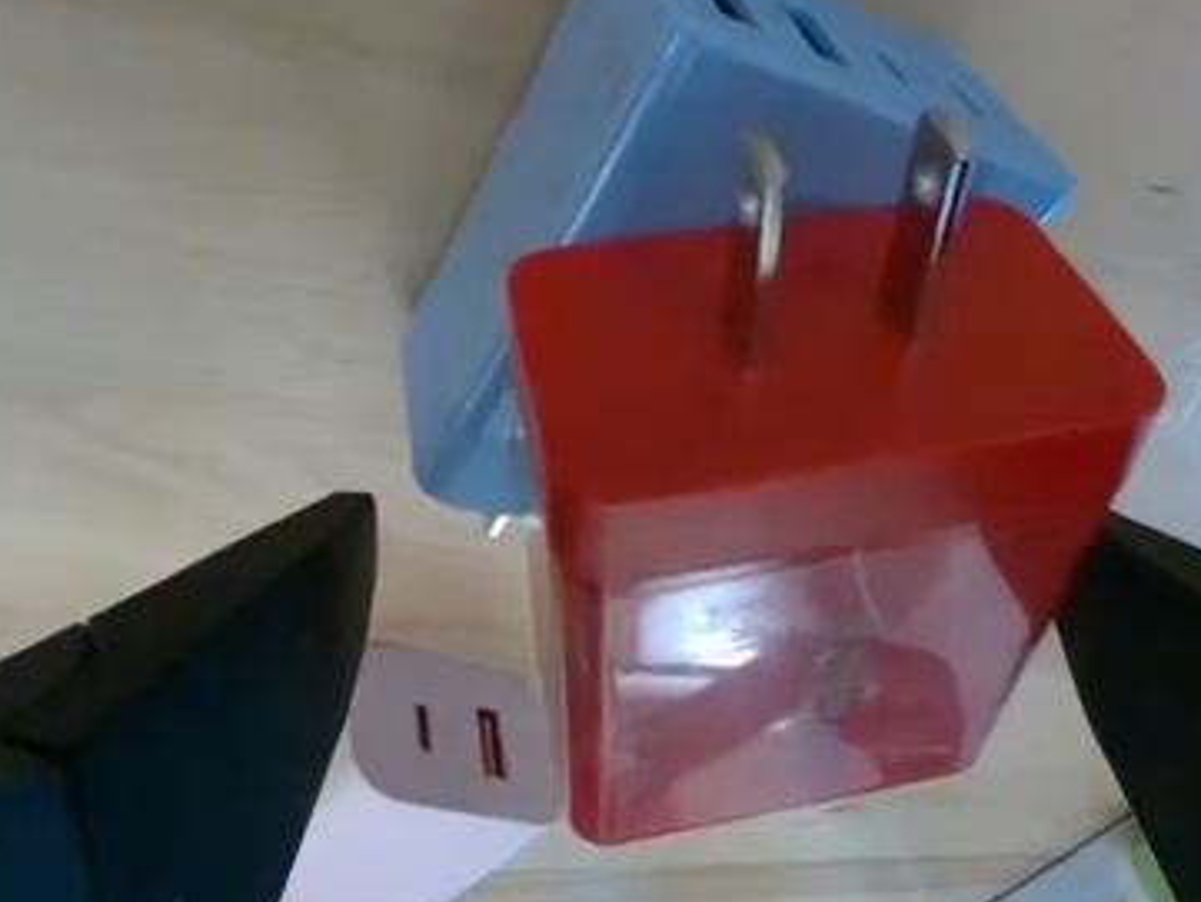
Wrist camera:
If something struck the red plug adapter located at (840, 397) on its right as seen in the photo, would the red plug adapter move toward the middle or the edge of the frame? the middle
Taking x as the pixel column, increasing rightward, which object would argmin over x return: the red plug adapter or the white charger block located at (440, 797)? the white charger block
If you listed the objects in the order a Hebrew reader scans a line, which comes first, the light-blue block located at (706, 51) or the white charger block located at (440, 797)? the light-blue block
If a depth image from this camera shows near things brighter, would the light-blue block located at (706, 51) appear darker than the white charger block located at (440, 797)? no
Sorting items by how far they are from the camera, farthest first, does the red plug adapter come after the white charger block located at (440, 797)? yes
